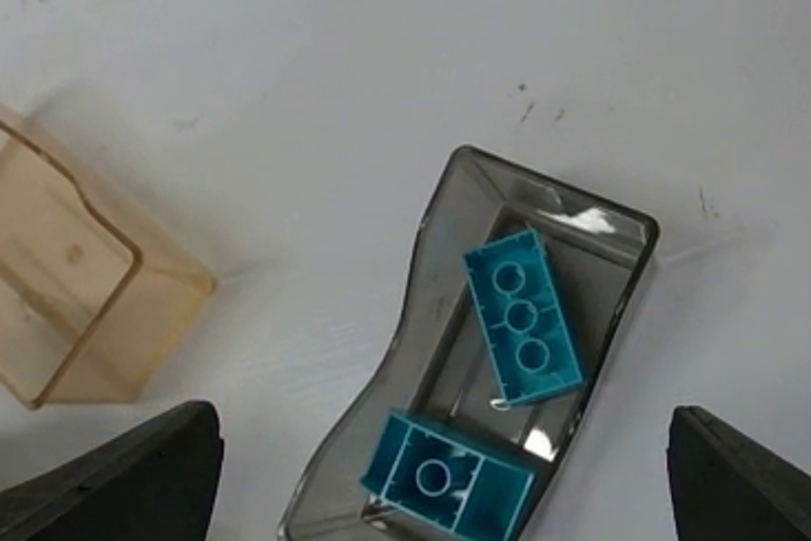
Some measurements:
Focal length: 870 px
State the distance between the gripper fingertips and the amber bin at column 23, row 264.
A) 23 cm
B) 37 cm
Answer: B)
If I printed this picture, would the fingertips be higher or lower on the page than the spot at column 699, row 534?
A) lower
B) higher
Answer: B)
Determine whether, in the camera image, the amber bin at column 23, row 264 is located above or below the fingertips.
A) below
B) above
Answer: B)
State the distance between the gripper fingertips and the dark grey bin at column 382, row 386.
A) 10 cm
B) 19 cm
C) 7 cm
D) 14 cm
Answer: B)
